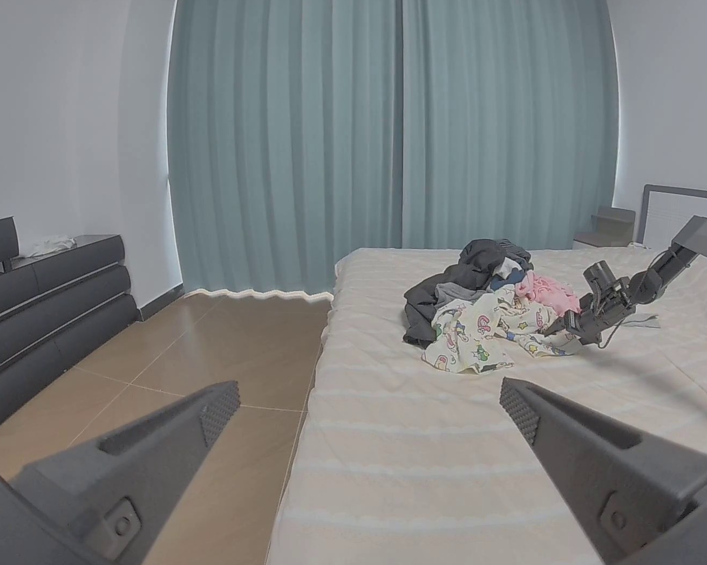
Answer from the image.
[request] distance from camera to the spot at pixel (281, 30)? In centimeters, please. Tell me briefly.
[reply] Along the camera's viewing axis, the spot at pixel (281, 30) is 130.6 centimeters out.
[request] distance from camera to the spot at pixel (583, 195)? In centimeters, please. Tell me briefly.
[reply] Along the camera's viewing axis, the spot at pixel (583, 195) is 160.2 centimeters out.
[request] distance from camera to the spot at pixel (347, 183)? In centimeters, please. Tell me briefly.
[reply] Along the camera's viewing axis, the spot at pixel (347, 183) is 163.0 centimeters out.
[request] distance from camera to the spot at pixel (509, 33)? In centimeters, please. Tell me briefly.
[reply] Along the camera's viewing axis, the spot at pixel (509, 33) is 120.2 centimeters out.
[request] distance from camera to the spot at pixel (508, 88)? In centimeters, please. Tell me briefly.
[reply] Along the camera's viewing axis, the spot at pixel (508, 88) is 134.2 centimeters out.
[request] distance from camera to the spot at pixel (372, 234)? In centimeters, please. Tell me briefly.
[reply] Along the camera's viewing axis, the spot at pixel (372, 234) is 172.1 centimeters out.
